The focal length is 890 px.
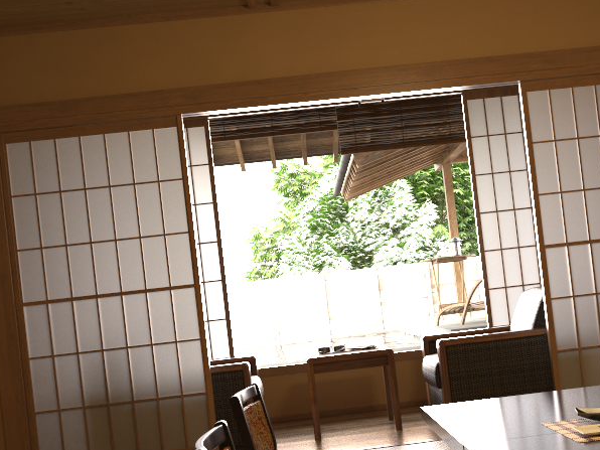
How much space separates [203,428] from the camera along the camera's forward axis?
7619 millimetres

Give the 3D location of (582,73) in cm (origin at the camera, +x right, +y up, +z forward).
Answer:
(159, 85, 499)

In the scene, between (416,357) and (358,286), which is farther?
(358,286)

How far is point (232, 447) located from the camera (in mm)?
2265

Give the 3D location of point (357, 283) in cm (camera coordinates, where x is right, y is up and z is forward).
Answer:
(83, -83, 1266)

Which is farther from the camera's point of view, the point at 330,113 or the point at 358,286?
the point at 358,286

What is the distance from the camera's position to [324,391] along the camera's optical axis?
651 cm

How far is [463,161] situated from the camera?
37.0 ft

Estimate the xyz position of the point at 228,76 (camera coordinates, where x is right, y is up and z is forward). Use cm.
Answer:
(-39, 81, 501)

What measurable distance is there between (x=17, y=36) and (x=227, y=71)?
114 cm

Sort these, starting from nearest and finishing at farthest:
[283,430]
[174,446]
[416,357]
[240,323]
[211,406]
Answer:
[211,406]
[283,430]
[416,357]
[174,446]
[240,323]

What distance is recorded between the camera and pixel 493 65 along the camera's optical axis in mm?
4992

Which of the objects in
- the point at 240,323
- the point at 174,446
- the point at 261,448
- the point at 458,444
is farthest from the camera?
the point at 240,323

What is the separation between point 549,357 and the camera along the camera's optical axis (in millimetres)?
5199

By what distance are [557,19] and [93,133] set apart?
2.66m

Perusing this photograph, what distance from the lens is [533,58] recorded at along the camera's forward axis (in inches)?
197

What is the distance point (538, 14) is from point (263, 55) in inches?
61.3

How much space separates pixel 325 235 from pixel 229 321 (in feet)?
34.6

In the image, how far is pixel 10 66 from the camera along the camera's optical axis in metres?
5.02

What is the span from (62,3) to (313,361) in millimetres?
2437

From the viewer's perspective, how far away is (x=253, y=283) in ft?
41.6

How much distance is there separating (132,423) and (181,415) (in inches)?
17.6

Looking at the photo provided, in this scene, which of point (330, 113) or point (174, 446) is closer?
point (330, 113)
